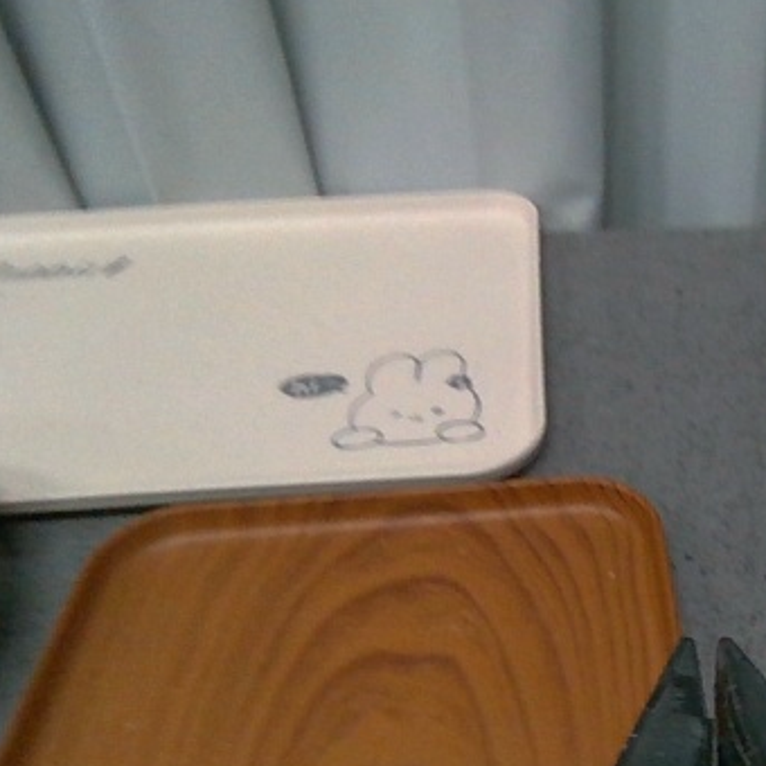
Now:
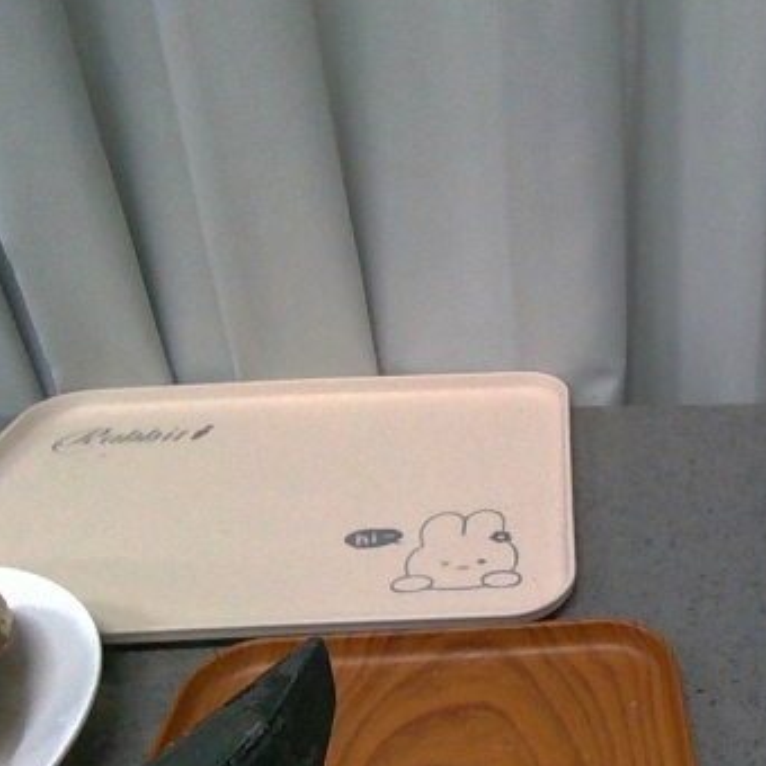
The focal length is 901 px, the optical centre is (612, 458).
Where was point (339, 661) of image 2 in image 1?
[271, 530]
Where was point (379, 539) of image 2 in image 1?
[320, 387]
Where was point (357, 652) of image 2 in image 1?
[292, 519]
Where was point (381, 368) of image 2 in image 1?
[322, 187]
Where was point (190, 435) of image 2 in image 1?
[99, 270]
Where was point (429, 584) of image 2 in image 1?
[377, 439]
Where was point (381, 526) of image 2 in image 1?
[323, 371]
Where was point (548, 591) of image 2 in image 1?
[514, 445]
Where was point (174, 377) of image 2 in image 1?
[80, 200]
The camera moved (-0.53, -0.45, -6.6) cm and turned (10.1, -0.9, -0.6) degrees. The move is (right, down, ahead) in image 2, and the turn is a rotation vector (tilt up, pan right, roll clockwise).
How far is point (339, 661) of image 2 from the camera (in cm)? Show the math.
Match in image 1: (271, 530)
Lens distortion: small
With the camera's turn undone = (271, 530) rotated by (-10.1, 0.9, 0.6) degrees = (276, 689)
Parallax in x = 276 - 339 = -63 px
Pixels from centre = 276 - 612 = -336 px
Depth = (focal length * move right - pixels from centre * move ahead) / parallax = (901 * (-0.53) - (-336) * (-6.6)) / (-63) = (-477.53 - 2217.6) / (-63) = -2695.13 / (-63) = 42.8 cm
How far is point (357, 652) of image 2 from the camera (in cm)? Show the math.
Match in image 1: (292, 519)
Lens distortion: small
With the camera's turn undone = (292, 519) rotated by (-10.1, 0.9, 0.6) degrees = (298, 678)
Parallax in x = 298 - 357 = -59 px
Pixels from centre = 298 - 612 = -314 px
Depth = (focal length * move right - pixels from centre * move ahead) / parallax = (901 * (-0.53) - (-314) * (-6.6)) / (-59) = (-477.53 - 2072.4) / (-59) = -2549.93 / (-59) = 43.2 cm
